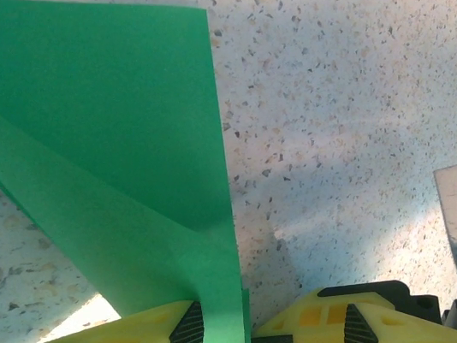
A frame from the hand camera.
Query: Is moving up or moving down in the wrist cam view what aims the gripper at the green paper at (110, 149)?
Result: up
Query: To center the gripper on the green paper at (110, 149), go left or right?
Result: left
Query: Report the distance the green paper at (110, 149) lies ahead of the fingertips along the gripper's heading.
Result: 18 millimeters
